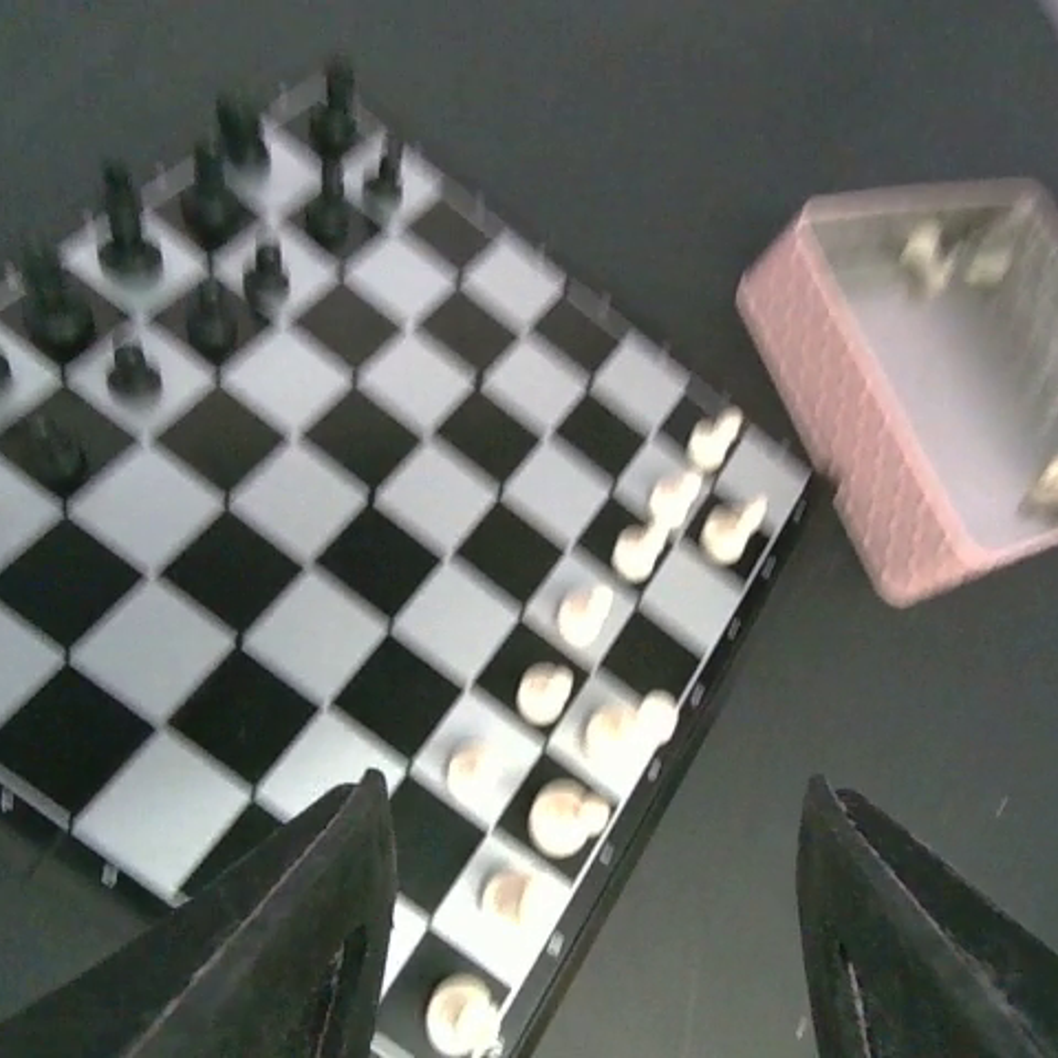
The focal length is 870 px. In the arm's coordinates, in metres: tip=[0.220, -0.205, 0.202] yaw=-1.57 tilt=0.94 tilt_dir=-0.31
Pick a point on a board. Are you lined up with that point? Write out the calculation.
Board: at (305, 571)
Spot straight below the gripper: (364, 889)
Offset right in the picture ≈ -0.030 m
Offset up in the picture ≈ 0.093 m
Picture right, in the arm's axes = (cos(yaw), sin(yaw)) = (cos(-1.57), sin(-1.57)) = (0.001, -1.000)
Picture up, in the arm's axes = (-sin(yaw), cos(yaw)) = (1.000, 0.001)
Move = offset right × picture right + offset up × picture up = -0.030 × (0.001, -1.000) + 0.093 × (1.000, 0.001) = (0.093, 0.030) m
Target = tip + move = (0.220, -0.205) + (0.093, 0.030) = (0.313, -0.175) m
Distance to move = √(0.093² + 0.030²) = 0.098 m
Lined up (within 0.02 m)? 0.098 ≥ 0.02, so no
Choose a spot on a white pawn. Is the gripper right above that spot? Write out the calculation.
White pawn: at (730, 527)
Spot straight below the gripper: (364, 889)
Offset right in the picture ≈ 0.117 m
Offset up in the picture ≈ 0.127 m
Picture right, in the arm's axes = (cos(yaw), sin(yaw)) = (cos(-1.57), sin(-1.57)) = (0.001, -1.000)
Picture up, in the arm's axes = (-sin(yaw), cos(yaw)) = (1.000, 0.001)
Move = offset right × picture right + offset up × picture up = 0.117 × (0.001, -1.000) + 0.127 × (1.000, 0.001) = (0.127, -0.117) m
Target = tip + move = (0.220, -0.205) + (0.127, -0.117) = (0.347, -0.322) m
Distance to move = √(0.127² + (-0.117)²) = 0.173 m
Lined up (within 0.02 m)? 0.173 ≥ 0.02, so no
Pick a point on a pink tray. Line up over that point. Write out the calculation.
Pink tray: at (935, 402)
Spot straight below the gripper: (364, 889)
Offset right in the picture ≈ 0.254 m
Offset up in the picture ≈ 0.231 m
Picture right, in the arm's axes = (cos(yaw), sin(yaw)) = (cos(-1.57), sin(-1.57)) = (0.001, -1.000)
Picture up, in the arm's axes = (-sin(yaw), cos(yaw)) = (1.000, 0.001)
Move = offset right × picture right + offset up × picture up = 0.254 × (0.001, -1.000) + 0.231 × (1.000, 0.001) = (0.231, -0.254) m
Target = tip + move = (0.220, -0.205) + (0.231, -0.254) = (0.451, -0.459) m
Distance to move = √(0.231² + (-0.254)²) = 0.343 m
Already lined up (within 0.02 m)? 0.343 ≥ 0.02, so no
